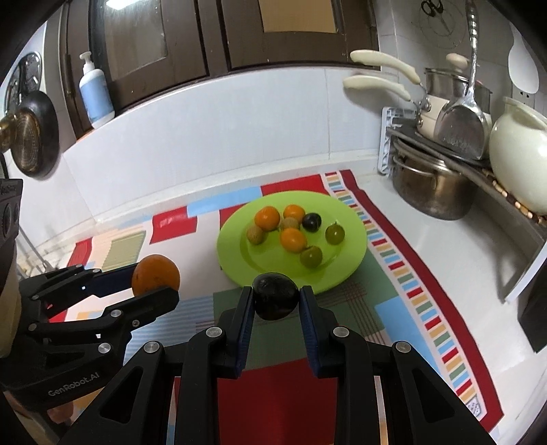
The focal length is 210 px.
> Which one is farther, camera-wise: the spot at pixel (122, 340) or the spot at pixel (445, 274)?
spot at pixel (445, 274)
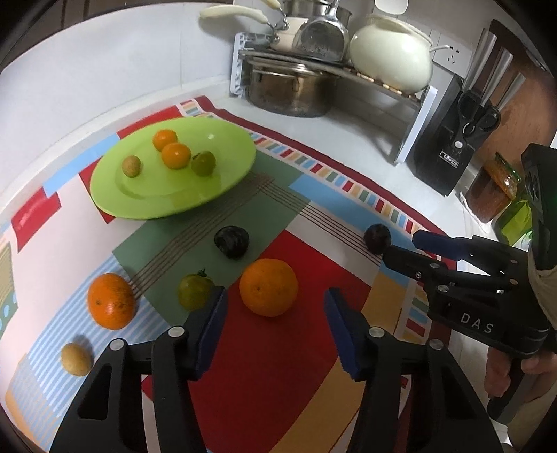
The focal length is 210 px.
> Which one is farther, camera-wise: the spot at pixel (261, 58) or the spot at pixel (381, 199)?
spot at pixel (261, 58)
